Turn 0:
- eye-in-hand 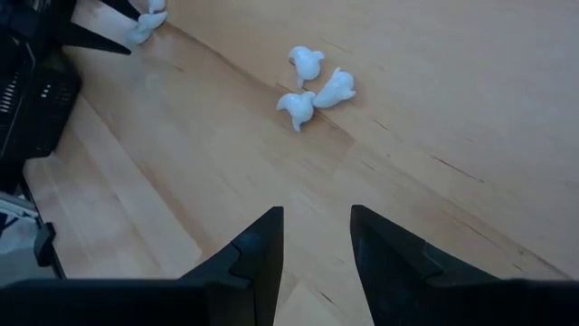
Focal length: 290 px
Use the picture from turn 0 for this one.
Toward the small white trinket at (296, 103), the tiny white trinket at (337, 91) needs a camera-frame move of 2.3 cm to the left, 0.4 cm down and 1.5 cm forward.
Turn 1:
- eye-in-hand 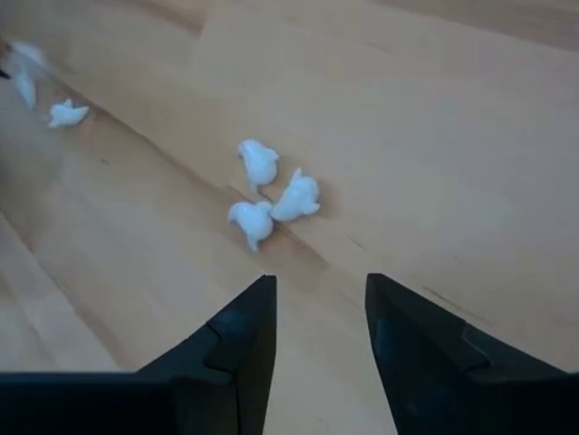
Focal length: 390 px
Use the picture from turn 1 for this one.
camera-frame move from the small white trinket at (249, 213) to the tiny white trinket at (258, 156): 0.5 cm to the right, 2.7 cm up and 0.1 cm back
